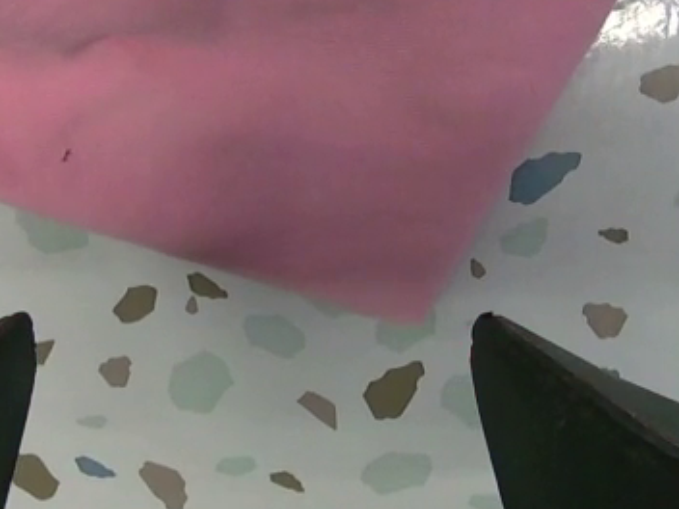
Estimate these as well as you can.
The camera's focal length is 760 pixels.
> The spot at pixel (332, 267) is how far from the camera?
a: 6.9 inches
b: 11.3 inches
a
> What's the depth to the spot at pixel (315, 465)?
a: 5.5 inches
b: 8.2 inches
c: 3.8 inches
b
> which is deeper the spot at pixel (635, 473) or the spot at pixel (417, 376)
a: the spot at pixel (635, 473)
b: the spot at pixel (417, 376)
b
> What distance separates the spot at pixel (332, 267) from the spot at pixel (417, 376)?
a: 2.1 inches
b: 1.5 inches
b
